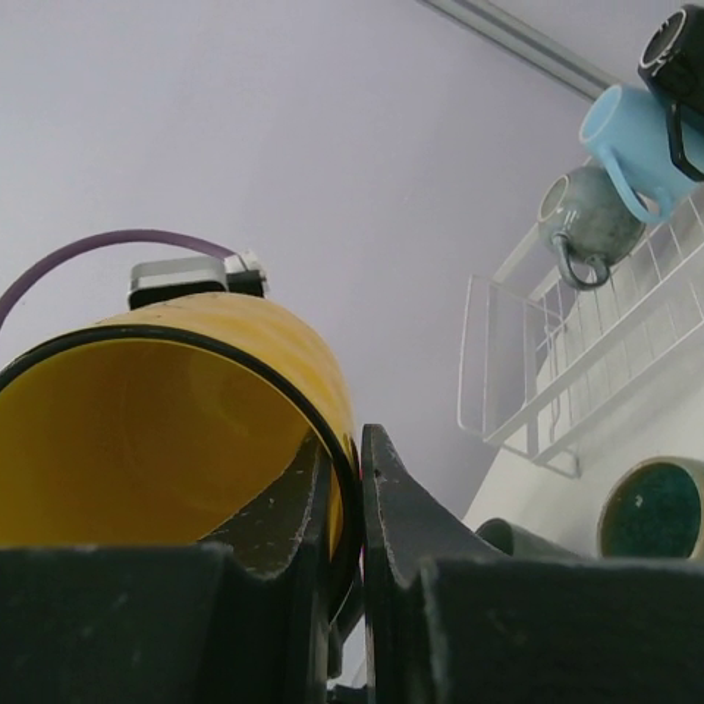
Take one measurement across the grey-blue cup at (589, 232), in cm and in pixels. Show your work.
Real size ≈ 10.3 cm
Edge pixels: (554, 183), (612, 264)
Apparent size = √((612 - 554)² + (264 - 183)²) = 100 px
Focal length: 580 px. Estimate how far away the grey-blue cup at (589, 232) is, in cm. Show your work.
Distance = focal length × real size / apparent size = 580 × 10.3 / 100 = 59.7 cm
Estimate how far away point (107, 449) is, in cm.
15.9
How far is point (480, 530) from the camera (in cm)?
53.7
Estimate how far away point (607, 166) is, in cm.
52.7
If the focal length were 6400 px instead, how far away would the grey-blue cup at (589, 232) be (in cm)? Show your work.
Distance = focal length × real size / apparent size = 6400 × 10.3 / 100 = 659.2 cm
